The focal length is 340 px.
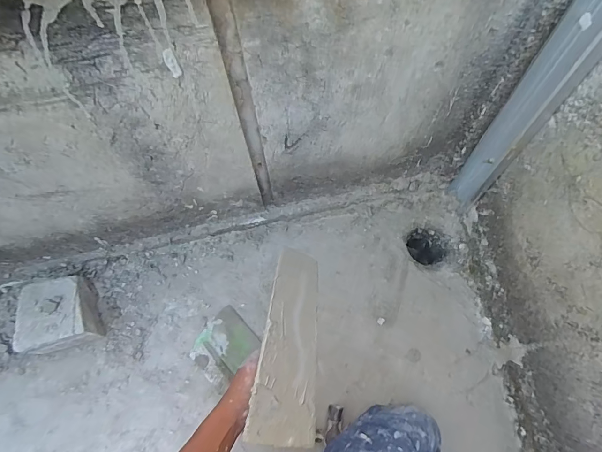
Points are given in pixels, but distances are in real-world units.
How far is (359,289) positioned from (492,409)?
389 mm

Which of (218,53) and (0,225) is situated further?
(0,225)

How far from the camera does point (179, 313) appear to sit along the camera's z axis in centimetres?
85.1

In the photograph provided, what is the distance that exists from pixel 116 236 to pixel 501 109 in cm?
89.4

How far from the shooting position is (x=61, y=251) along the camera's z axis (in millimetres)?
847

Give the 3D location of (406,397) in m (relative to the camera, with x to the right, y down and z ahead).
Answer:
(0.237, 0.385, 0.745)

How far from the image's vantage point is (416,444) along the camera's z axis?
580mm

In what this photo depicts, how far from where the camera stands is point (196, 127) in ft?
1.94

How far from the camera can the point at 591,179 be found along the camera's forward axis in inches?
20.28

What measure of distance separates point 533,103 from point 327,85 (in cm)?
38.8

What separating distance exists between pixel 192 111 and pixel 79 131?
17.0 centimetres

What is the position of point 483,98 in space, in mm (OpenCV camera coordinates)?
(358, -248, 665)

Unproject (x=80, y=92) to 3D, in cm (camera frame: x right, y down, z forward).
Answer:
(-29.5, -17.9, 48.4)

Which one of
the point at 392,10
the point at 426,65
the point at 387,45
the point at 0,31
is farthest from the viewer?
the point at 426,65

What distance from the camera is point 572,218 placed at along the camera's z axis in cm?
55.7

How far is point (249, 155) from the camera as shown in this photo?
682 millimetres

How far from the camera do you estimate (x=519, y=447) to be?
26.95 inches

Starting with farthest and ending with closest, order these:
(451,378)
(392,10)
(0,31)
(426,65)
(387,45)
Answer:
(451,378)
(426,65)
(387,45)
(392,10)
(0,31)

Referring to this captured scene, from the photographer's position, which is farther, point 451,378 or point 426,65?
point 451,378

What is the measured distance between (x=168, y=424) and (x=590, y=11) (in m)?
1.05

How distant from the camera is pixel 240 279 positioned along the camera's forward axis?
0.87 meters

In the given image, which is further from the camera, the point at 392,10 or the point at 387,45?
the point at 387,45

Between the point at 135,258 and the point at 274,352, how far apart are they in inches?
21.92
